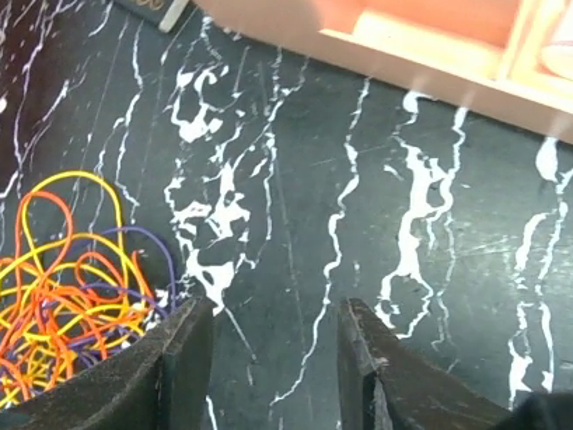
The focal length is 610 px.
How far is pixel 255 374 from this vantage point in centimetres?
30.4

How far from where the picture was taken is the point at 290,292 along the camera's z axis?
0.305 meters

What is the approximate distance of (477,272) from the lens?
278mm

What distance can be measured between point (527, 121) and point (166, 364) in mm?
223

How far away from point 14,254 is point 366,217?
0.210 meters

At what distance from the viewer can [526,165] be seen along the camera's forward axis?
10.97 inches

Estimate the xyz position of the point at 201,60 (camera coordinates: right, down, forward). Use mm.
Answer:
(-47, -85, 341)

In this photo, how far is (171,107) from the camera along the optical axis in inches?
13.48

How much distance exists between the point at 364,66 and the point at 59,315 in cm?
21.4

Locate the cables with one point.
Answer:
(51, 304)

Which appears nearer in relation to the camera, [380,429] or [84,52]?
[380,429]

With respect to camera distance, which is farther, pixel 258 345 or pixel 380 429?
pixel 258 345

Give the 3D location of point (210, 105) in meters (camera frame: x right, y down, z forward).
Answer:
(-0.041, -0.059, 0.335)

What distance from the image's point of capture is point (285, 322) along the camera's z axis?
11.94 inches

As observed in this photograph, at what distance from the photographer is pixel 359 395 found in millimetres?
98

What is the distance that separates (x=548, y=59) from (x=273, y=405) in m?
0.201

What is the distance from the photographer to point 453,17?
269 millimetres

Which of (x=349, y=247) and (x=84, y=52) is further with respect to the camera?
(x=84, y=52)
